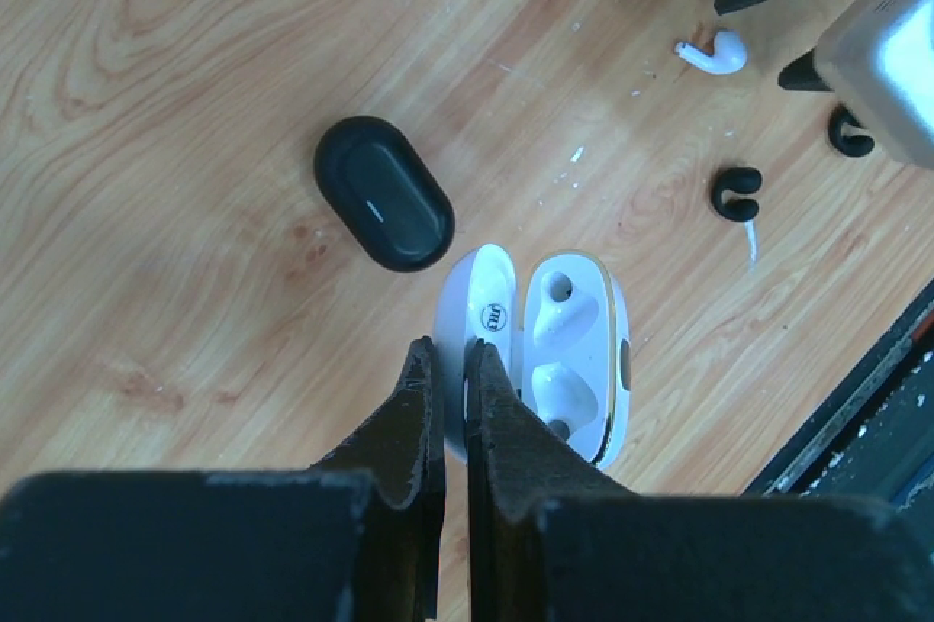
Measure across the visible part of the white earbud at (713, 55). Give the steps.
Real size ≈ 2.7 cm
Edge pixels: (689, 63), (744, 46)
Size in the image = √((744 - 689)² + (63 - 46)²) = 58 px
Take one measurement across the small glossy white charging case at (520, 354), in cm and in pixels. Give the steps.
Real size ≈ 4.5 cm
Edge pixels: (437, 350), (628, 360)
Size in the image = √((628 - 437)² + (360 - 350)²) = 191 px
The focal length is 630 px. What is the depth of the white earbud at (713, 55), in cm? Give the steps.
Distance = focal length · real size / size in the image = 630 · 2.7 / 58 = 29.3 cm
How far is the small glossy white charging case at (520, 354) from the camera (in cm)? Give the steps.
Distance = focal length · real size / size in the image = 630 · 4.5 / 191 = 14.8 cm
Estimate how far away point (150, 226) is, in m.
0.244
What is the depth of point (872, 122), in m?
0.144
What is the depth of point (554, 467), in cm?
7.9
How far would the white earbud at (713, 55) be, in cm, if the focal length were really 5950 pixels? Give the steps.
Distance = focal length · real size / size in the image = 5950 · 2.7 / 58 = 277.0 cm
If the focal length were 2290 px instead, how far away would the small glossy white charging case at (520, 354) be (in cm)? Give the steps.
Distance = focal length · real size / size in the image = 2290 · 4.5 / 191 = 54.0 cm
